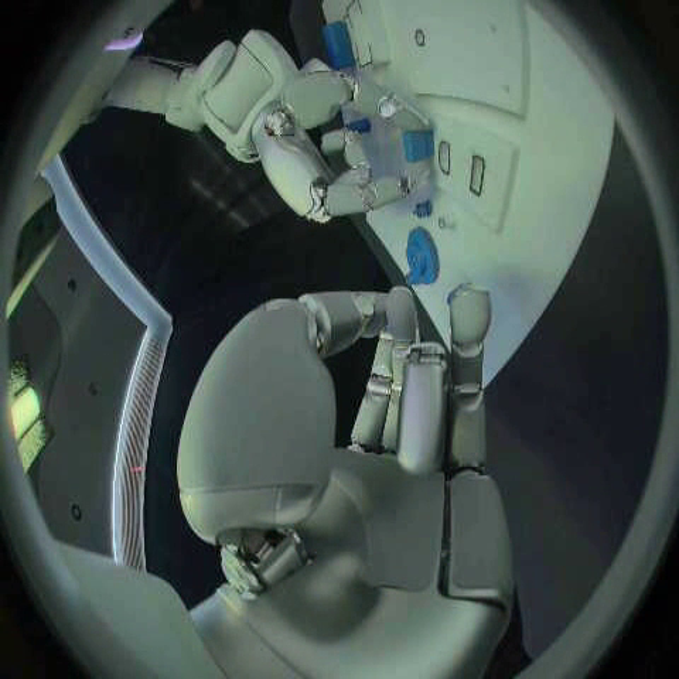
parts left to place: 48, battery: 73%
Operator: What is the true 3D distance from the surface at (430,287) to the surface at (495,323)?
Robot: Approx. 4.4 inches
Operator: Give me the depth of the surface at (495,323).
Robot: Approx. 5.5 inches
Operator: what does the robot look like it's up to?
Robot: handling small blue parts
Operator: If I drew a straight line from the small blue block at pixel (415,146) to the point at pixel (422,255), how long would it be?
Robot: Approx. 4.2 inches
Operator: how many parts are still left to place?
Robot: there are 48 parts left to place.
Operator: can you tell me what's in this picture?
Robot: a round, dark-edged view shows two pale robot hands near a light-coloured surface with some blue parts on it.
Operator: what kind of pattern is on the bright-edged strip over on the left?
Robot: it has a row of thin, closely spaced parallel lines.
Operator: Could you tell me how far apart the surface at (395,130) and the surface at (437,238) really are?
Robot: Approx. 4.6 inches
